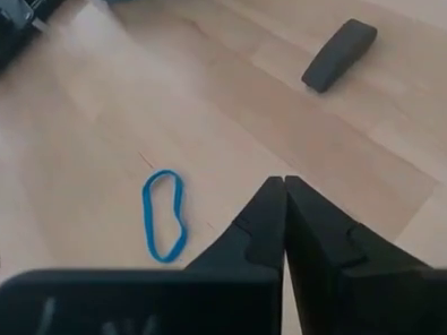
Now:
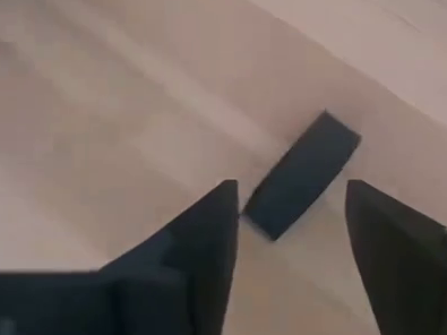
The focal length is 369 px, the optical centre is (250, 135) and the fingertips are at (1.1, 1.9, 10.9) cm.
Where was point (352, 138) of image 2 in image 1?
[370, 30]
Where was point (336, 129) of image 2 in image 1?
[359, 26]
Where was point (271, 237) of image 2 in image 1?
[317, 92]
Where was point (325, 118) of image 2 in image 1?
[351, 21]
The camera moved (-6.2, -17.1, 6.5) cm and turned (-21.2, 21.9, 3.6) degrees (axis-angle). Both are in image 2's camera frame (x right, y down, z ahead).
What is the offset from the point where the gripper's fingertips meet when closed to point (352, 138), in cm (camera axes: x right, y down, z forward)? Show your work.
Same point in image 1: (370, 30)
Lens distortion: small
Corrected for the turn = (370, 30) rotated by (21.2, -21.9, -3.6) degrees = (220, -139)
Shift in y = -139 - 138 = -277 px
Pixels from centre = -139 - 135 = -274 px
Depth = (focal length · move down - pixels from centre · move ahead) / shift = (369 · (-17.1) - (-274) · 6.5) / (-277) = (-6309.9 - (-1781)) / (-277) = -4528.9 / (-277) = 16.3 cm
Right of the camera = (x - centre x) · depth / focal length = (352 - 250) · 16.3 / 369 = 4.5 cm
Down from the camera = (y - centre y) · depth / focal length = (138 - 135) · 16.3 / 369 = 0.1 cm
Offset = (right, down, depth) - fingertips = (4.5, 0.1, 16.3) - (1.1, 1.9, 10.9) = (3.4, -1.8, 5.4) cm
Is that point where the fingertips would close? no
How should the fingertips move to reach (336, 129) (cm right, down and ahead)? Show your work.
Same point in image 1: (359, 26)
Lens distortion: small
Corrected for the turn = (359, 26) rotated by (21.2, -21.9, -3.6) degrees = (207, -146)
Shift in y = -146 - 129 = -275 px
Pixels from centre = -146 - 135 = -281 px
Depth = (focal length · move down - pixels from centre · move ahead) / shift = (369 · (-17.1) - (-281) · 6.5) / (-275) = (-6309.9 - (-1826.5)) / (-275) = -4483.4 / (-275) = 16.3 cm
Right of the camera = (x - centre x) · depth / focal length = (336 - 250) · 16.3 / 369 = 3.8 cm
Down from the camera = (y - centre y) · depth / focal length = (129 - 135) · 16.3 / 369 = -0.3 cm
Offset = (right, down, depth) - fingertips = (3.8, -0.3, 16.3) - (1.1, 1.9, 10.9) = (2.7, -2.2, 5.4) cm
Is that point where the fingertips would close? no
